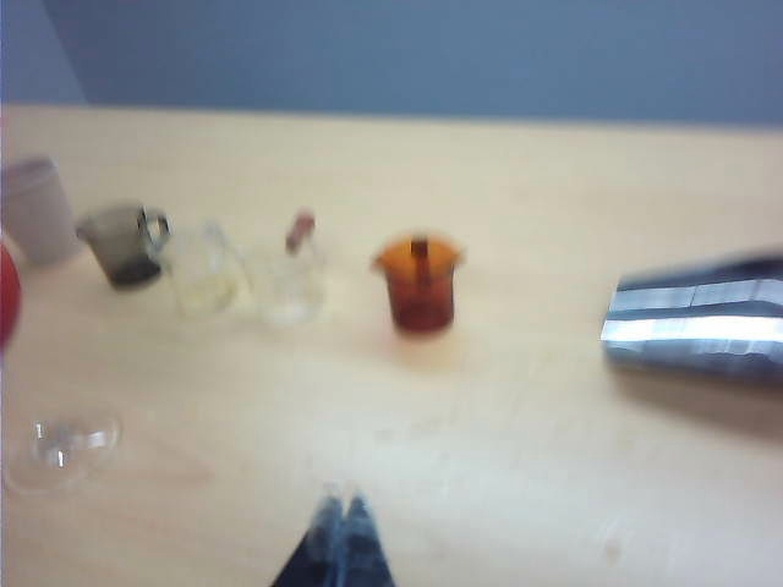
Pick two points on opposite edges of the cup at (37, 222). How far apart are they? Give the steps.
Real size ~ 10.4 cm
Opposite edges: (18, 162), (51, 262)
Size in the image = sqrt((51 - 18)**2 + (262 - 162)**2) = 105 px
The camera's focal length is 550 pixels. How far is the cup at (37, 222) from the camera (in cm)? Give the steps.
Distance = focal length * real size / size in the image = 550 * 10.4 / 105 = 54.5 cm
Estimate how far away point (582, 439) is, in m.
0.34
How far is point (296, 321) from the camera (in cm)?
45.8
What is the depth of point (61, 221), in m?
0.55
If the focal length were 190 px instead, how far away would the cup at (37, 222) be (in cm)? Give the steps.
Distance = focal length * real size / size in the image = 190 * 10.4 / 105 = 18.8 cm
